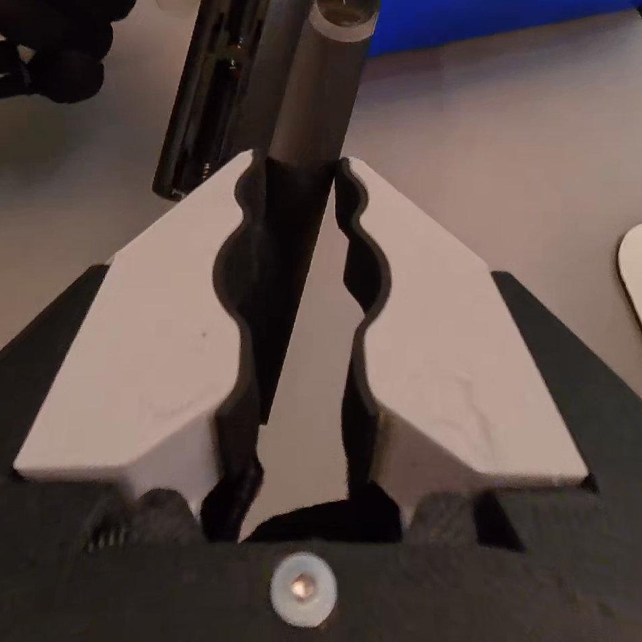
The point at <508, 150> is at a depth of 327 millimeters.
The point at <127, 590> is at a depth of 55 millimeters.
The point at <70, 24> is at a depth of 204 millimeters.
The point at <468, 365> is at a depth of 80 millimeters.
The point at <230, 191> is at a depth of 111 millimeters.
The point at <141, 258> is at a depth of 95 millimeters.
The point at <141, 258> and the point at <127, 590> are 55 millimeters apart.
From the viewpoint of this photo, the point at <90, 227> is 279 millimeters away.
